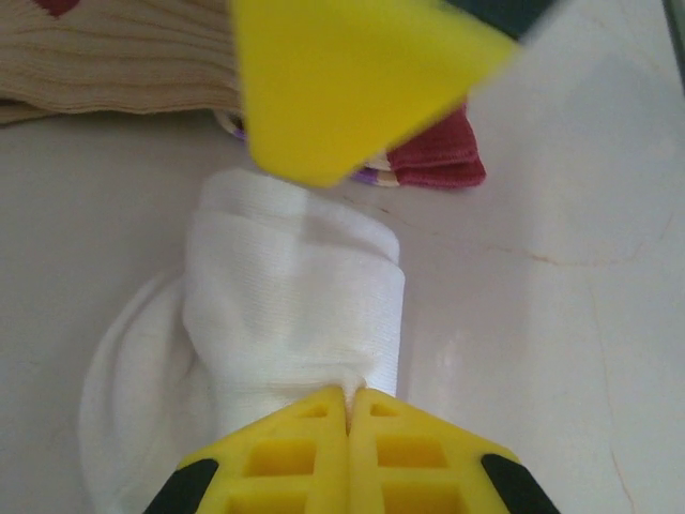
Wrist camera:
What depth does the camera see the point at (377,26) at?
4.3 cm.
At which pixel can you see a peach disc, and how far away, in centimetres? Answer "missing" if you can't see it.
missing
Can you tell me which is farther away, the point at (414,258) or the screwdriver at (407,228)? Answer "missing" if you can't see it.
missing
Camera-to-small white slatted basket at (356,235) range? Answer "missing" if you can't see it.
missing
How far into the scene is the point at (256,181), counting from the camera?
10.1 cm.
